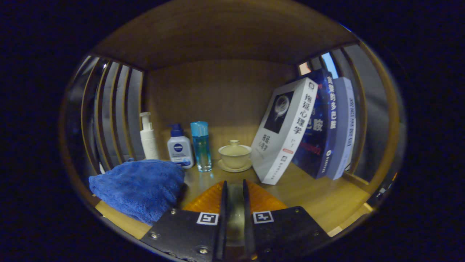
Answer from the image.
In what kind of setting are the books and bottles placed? They are placed inside a wooden shelf compartment with slatted sides.
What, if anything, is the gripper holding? Nothing
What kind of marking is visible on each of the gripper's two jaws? Black-and-white square marker
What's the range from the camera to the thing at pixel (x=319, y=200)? Approx. 13.3cm
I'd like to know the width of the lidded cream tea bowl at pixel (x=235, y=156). Approx. 6.7cm
